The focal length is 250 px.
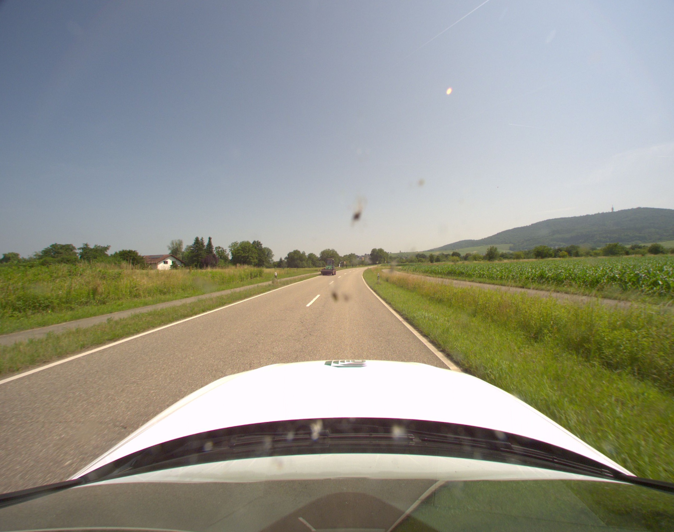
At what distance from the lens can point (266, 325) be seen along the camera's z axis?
21.8 feet

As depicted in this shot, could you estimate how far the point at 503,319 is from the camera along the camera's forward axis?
6.06m

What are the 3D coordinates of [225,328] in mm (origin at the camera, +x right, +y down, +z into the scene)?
(-2915, 1575, 6319)

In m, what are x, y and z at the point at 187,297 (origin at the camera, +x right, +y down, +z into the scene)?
(-8.84, 1.87, 14.48)

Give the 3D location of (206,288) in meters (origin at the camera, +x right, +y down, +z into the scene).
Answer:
(-10.28, 1.84, 19.19)

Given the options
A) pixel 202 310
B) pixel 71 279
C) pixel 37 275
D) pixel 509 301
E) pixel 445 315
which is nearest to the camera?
pixel 509 301

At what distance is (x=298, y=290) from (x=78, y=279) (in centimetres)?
1006

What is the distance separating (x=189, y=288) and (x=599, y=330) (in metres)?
20.0

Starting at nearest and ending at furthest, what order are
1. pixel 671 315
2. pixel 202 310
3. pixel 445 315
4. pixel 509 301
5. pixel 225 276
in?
1. pixel 671 315
2. pixel 509 301
3. pixel 445 315
4. pixel 202 310
5. pixel 225 276

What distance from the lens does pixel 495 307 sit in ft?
22.1

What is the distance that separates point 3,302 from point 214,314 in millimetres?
6900

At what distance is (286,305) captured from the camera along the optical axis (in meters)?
10.1

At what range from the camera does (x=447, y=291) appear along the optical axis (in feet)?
32.7

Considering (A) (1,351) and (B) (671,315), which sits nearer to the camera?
(B) (671,315)

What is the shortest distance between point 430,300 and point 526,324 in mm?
4609

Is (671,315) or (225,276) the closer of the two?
(671,315)

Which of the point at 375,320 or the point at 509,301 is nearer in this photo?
the point at 509,301

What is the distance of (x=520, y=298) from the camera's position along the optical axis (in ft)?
20.3

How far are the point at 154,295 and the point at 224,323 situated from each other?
1050 centimetres

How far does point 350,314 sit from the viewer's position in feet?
26.7

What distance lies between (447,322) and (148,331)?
7.01 metres

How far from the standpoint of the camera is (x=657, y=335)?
344 centimetres

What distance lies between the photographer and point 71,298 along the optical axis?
10.0 metres
